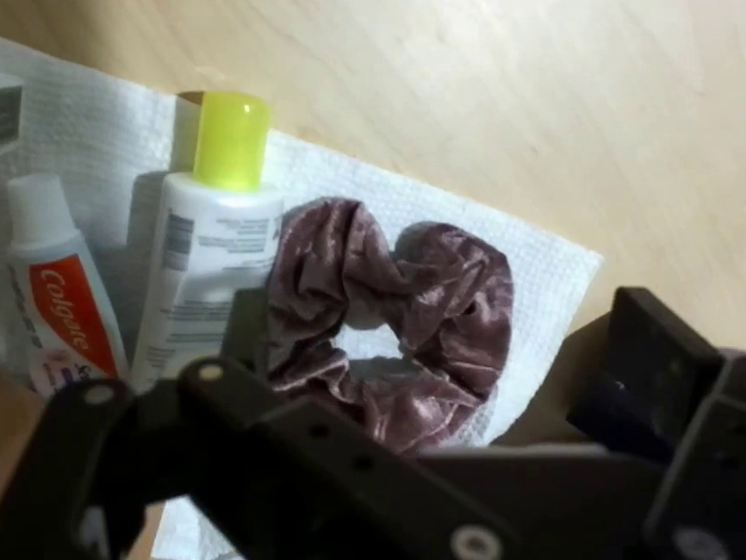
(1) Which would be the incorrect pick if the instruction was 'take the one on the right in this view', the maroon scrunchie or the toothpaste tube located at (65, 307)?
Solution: The toothpaste tube
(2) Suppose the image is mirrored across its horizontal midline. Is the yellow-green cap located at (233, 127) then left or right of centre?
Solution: Left
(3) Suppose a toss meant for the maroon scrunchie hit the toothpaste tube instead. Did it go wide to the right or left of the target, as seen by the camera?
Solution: Left
